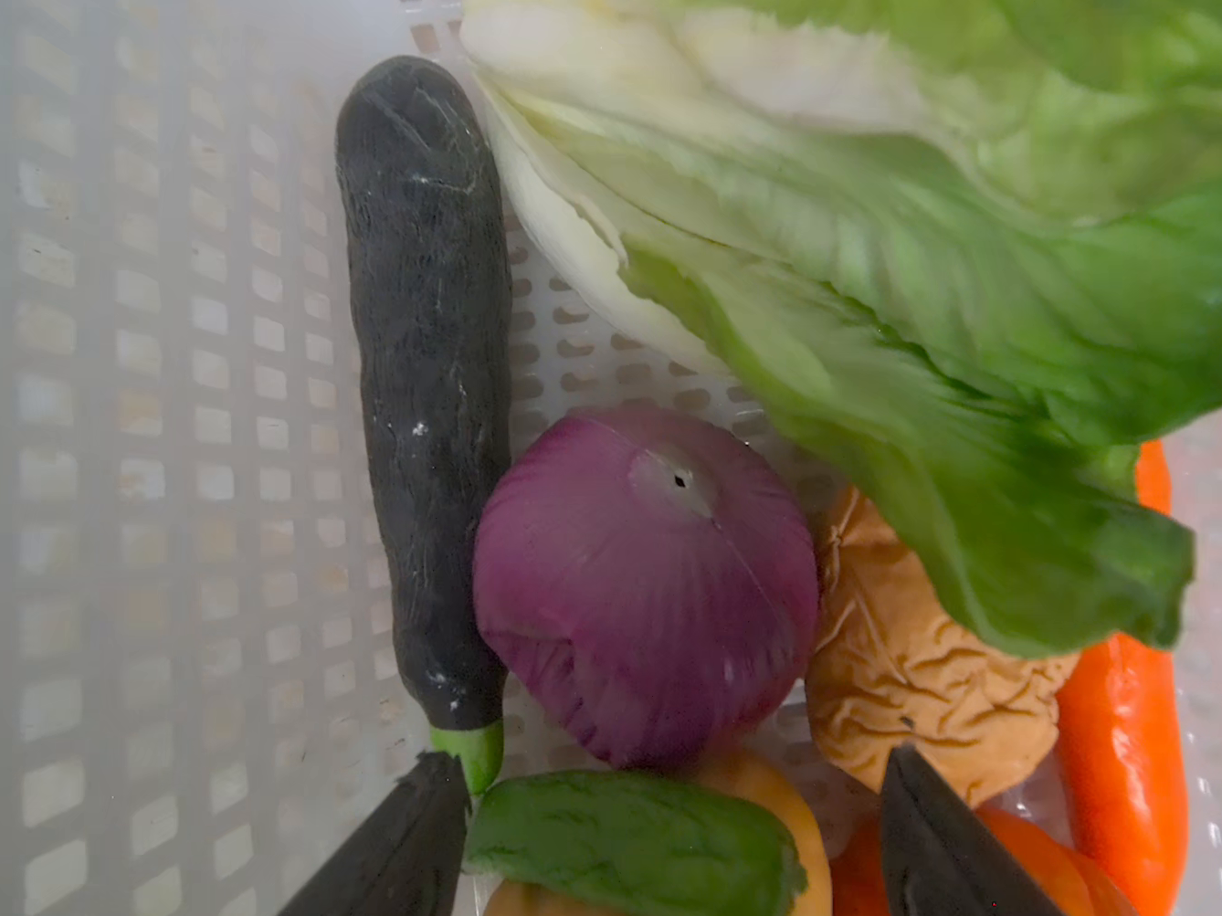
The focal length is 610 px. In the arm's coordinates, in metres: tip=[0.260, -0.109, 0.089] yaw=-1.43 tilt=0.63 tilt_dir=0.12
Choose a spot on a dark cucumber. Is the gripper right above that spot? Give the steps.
Dark cucumber: pixel (420, 191)
Spot straight below the gripper: (657, 751)
Offset right in the image: about -0.054 m
Offset up in the image: about 0.111 m
Image right, in the arm's axes = (cos(yaw), sin(yaw)) = (cos(-1.43), sin(-1.43)) = (0.140, -0.990)
Image up, in the arm's axes = (-sin(yaw), cos(yaw)) = (0.990, 0.140)
Move = offset right * image right + offset up * image up = -0.054 * (0.140, -0.990) + 0.111 * (0.990, 0.140) = (0.102, 0.069) m
New position = tip + move = (0.260, -0.109) + (0.102, 0.069) = (0.362, -0.040) m
Length of the move = sqrt(0.102^2 + 0.069^2) = 0.123 m
Lined up (within 0.02 m)? 0.123 >= 0.02, so no
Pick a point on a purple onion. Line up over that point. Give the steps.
Purple onion: pixel (646, 579)
Spot straight below the gripper: (657, 751)
Offset right in the image: about -0.002 m
Offset up in the image: about 0.030 m
Image right, in the arm's axes = (cos(yaw), sin(yaw)) = (cos(-1.43), sin(-1.43)) = (0.140, -0.990)
Image up, in the arm's axes = (-sin(yaw), cos(yaw)) = (0.990, 0.140)
Move = offset right * image right + offset up * image up = -0.002 * (0.140, -0.990) + 0.030 * (0.990, 0.140) = (0.029, 0.006) m
New position = tip + move = (0.260, -0.109) + (0.029, 0.006) = (0.289, -0.103) m
Length of the move = sqrt(0.029^2 + 0.006^2) = 0.030 m
Lined up before the move (within 0.02 m)? 0.030 >= 0.02, so no
